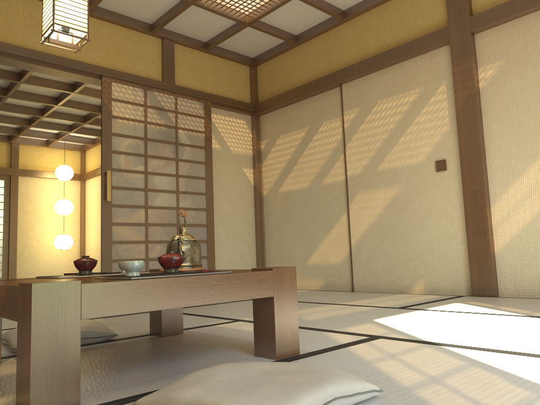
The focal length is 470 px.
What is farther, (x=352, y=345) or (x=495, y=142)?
(x=495, y=142)

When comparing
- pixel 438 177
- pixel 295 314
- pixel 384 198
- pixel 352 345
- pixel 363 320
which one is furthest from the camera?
pixel 384 198

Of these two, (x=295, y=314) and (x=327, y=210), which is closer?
(x=295, y=314)

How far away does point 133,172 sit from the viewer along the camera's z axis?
15.7 feet

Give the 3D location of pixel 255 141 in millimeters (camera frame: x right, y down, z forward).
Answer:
(-187, -785, 6024)

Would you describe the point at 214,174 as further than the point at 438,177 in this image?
Yes

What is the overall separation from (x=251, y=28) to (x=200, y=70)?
2.61 feet

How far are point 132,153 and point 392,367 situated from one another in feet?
12.6

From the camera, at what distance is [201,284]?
1597 mm

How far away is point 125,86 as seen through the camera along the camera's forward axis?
484cm

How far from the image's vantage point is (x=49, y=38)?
293cm

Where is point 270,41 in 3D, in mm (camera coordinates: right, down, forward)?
(10, -1961, 5712)

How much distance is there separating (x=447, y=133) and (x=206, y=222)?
2.72 meters

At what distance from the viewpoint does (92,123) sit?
8.53 metres

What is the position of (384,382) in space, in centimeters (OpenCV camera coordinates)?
(35, 55, 143)

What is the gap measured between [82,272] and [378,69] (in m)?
3.68

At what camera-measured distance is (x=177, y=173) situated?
5.14 meters

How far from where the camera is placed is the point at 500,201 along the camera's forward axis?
3808mm

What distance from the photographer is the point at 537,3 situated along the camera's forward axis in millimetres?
3607

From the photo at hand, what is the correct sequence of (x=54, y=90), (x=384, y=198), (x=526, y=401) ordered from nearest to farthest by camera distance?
(x=526, y=401) < (x=384, y=198) < (x=54, y=90)

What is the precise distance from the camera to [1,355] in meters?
2.11

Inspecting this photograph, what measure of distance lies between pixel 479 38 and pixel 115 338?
12.1 ft

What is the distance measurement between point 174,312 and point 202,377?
4.21 feet
